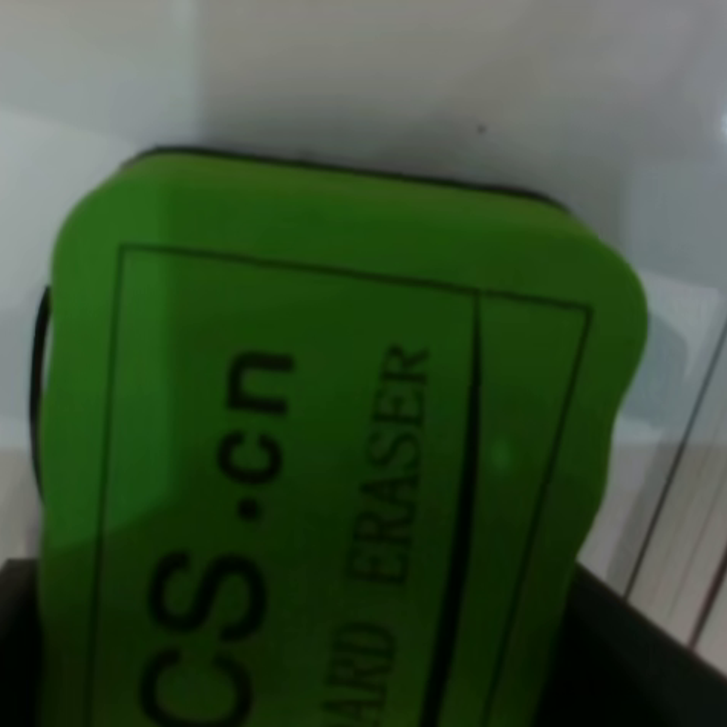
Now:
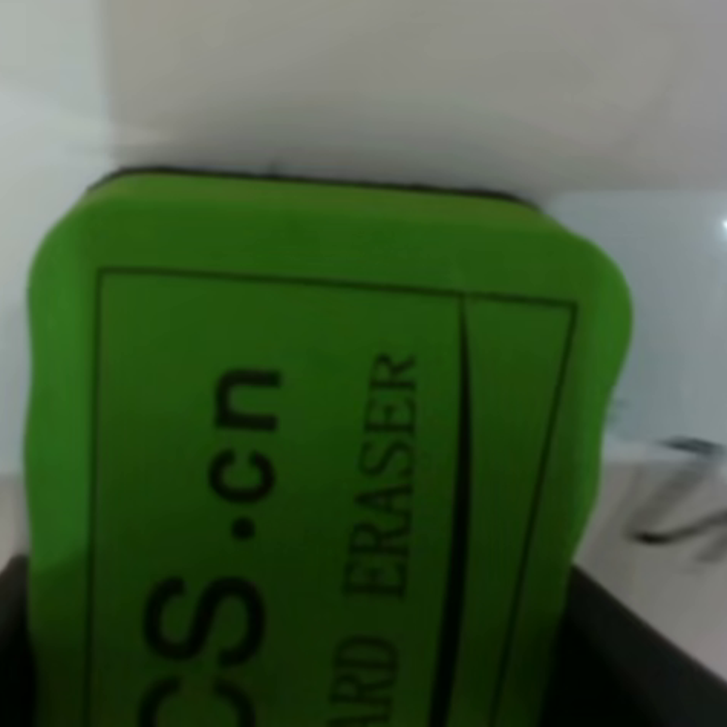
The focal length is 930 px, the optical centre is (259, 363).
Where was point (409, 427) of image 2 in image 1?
moved
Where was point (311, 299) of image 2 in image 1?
moved
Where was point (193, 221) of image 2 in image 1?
moved
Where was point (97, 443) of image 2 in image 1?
moved
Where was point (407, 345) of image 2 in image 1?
moved
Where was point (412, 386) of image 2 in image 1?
moved
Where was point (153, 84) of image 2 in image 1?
out of view
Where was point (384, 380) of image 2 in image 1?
moved
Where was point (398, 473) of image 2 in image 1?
moved
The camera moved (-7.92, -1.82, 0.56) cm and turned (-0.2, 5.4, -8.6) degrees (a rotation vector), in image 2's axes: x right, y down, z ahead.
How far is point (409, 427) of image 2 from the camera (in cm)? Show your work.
Same point in image 1: it moved, so can't triangulate
Depth by eye ~ 9.3 cm
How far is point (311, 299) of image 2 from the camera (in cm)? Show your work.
Same point in image 1: it moved, so can't triangulate
Depth by eye ~ 9.0 cm
